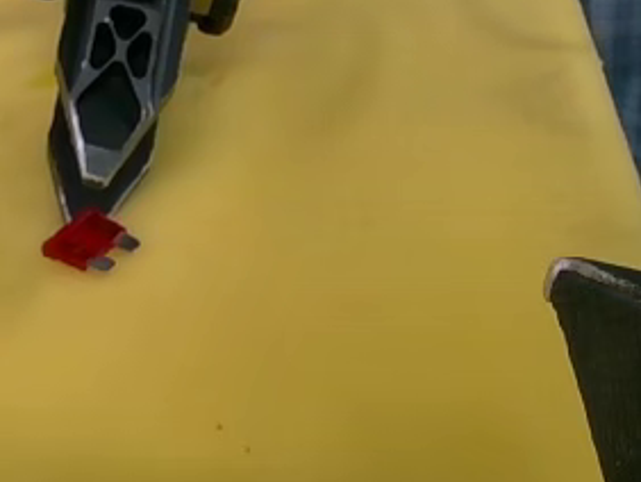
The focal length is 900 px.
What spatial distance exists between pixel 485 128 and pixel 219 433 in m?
0.134

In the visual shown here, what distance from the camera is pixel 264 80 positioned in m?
0.284

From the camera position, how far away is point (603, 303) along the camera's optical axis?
0.099 m

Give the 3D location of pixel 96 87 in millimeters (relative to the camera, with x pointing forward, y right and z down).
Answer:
(210, -54, -37)

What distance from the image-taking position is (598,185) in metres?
0.247

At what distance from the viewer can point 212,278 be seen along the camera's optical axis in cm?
20.9

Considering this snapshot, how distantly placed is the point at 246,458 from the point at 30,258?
0.264ft

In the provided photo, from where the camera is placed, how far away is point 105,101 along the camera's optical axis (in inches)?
8.29

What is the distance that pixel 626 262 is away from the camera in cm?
22.3

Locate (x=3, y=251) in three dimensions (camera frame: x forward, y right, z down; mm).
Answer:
(213, -78, 2)

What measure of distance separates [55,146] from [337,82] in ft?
0.333

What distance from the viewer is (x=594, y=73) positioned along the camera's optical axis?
295 mm

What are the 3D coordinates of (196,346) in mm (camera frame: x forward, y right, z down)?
(191, -27, 22)

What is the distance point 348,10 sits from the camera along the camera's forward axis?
325 mm

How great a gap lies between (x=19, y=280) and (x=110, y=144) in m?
0.039

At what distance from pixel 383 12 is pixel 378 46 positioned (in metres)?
0.026

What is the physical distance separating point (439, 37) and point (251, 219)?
0.388 ft

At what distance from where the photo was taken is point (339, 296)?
8.10 inches
